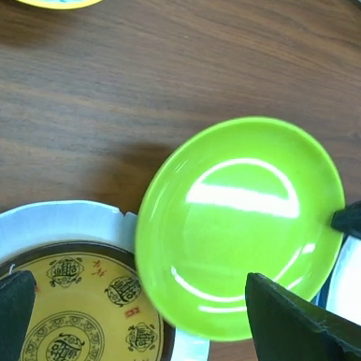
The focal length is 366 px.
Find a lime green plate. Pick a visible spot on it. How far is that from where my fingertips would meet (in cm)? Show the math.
Where the fingertips would meet: pixel (139, 280), depth ≈ 14.8 cm
Lime green plate: pixel (237, 226), depth ≈ 25.2 cm
Forward = object depth − fingertip depth = 25.2 − 14.8 = 10.4 cm
Right of the fingertips ≈ 6.2 cm
Down from the fingertips ≈ -2.0 cm
Total distance = √(forward² + right² + down²) = √(10.4² + 6.2² + (-2.0)²) = 12.3 cm
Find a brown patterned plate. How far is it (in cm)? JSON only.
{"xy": [74, 338], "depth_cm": 23.5}
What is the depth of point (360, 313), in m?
0.399
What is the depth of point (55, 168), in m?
0.244
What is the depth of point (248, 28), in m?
0.310
